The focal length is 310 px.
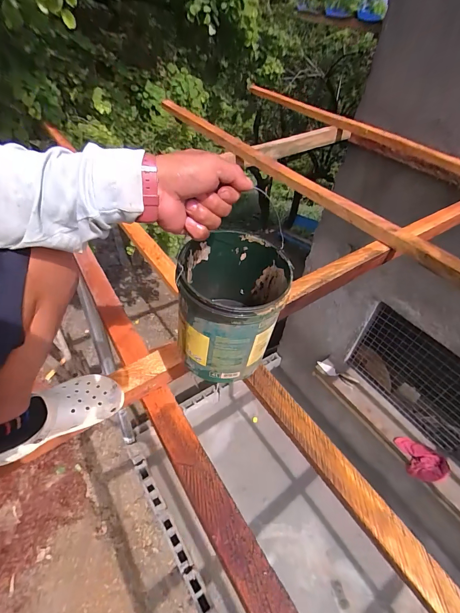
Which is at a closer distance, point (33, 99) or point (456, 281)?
point (456, 281)

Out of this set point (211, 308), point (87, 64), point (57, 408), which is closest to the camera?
point (211, 308)

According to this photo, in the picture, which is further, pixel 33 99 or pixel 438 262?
pixel 33 99

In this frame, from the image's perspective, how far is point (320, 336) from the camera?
2653mm

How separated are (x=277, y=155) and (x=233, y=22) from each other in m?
1.265

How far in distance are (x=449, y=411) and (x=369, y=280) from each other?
0.934m

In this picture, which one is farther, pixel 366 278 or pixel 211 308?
pixel 366 278

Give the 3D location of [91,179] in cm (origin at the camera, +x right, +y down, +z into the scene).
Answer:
(-13.4, -12.2, 30.0)

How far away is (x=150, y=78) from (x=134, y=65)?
0.133 metres

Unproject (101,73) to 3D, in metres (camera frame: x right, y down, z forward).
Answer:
(-0.865, -1.570, 2.086)

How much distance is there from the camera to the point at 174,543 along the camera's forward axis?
7.463 ft

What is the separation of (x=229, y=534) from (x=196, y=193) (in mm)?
621

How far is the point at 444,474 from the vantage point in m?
1.904

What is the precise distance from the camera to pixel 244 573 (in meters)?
0.569

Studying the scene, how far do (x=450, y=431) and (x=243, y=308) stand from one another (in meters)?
2.263

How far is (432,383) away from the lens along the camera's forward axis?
196.8 cm

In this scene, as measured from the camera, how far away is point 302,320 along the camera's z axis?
2.736 metres

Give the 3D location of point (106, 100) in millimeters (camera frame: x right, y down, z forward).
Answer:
(-741, -1237, 1862)

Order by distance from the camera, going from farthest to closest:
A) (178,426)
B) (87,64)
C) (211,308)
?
(87,64)
(178,426)
(211,308)

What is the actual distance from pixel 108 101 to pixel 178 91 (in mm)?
623

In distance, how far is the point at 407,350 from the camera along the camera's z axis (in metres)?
2.043

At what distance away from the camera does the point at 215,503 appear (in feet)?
2.112

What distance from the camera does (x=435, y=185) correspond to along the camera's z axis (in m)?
1.560
